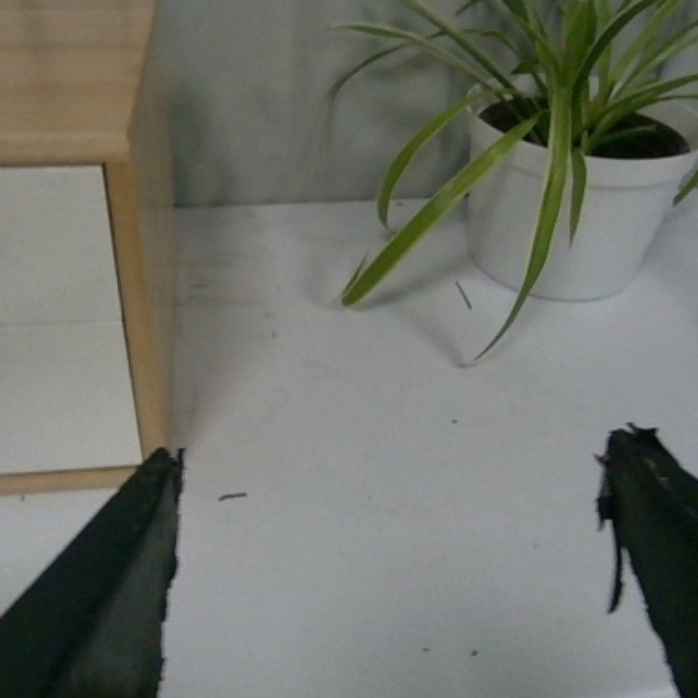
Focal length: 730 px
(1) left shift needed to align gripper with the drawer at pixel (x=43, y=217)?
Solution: yep
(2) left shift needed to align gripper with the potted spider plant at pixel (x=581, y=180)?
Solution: nope
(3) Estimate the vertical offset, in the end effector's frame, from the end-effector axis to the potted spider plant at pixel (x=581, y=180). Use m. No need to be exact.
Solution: You'd move 0.10 m down.
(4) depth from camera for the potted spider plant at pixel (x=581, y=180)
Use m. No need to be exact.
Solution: Somewhere near 0.46 m.
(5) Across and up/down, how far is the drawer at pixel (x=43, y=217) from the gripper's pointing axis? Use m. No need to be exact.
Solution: Shift 0.12 m left and 0.06 m down.
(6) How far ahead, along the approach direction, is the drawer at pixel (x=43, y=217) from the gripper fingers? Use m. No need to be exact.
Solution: About 0.20 m, forward only.
